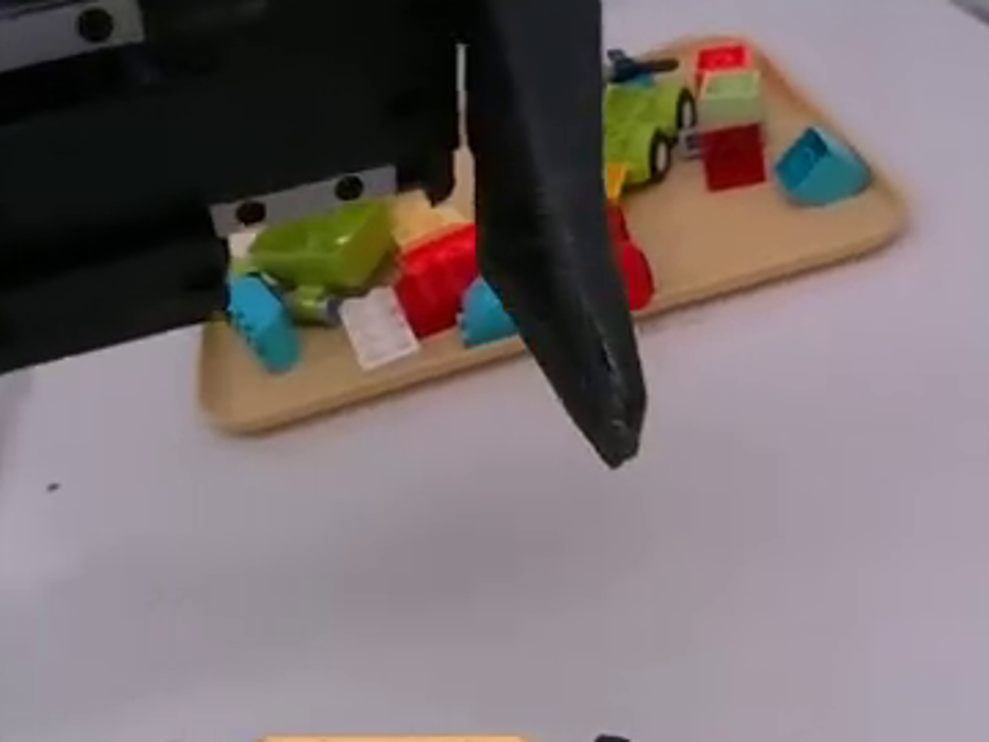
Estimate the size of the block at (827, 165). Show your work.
Real size ≈ 3.7 cm
Opposite edges: (792, 201), (846, 147)
Size in pixels = √((846 - 792)² + (201 - 147)²) = 76 px
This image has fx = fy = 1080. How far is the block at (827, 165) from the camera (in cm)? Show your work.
Depth = focal length × real size / size in pixels = 1080 × 3.7 / 76 = 52.6 cm
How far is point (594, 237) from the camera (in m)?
0.147
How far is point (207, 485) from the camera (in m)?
0.545
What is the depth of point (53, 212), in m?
0.191
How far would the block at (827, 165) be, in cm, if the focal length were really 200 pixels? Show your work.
Depth = focal length × real size / size in pixels = 200 × 3.7 / 76 = 9.7 cm
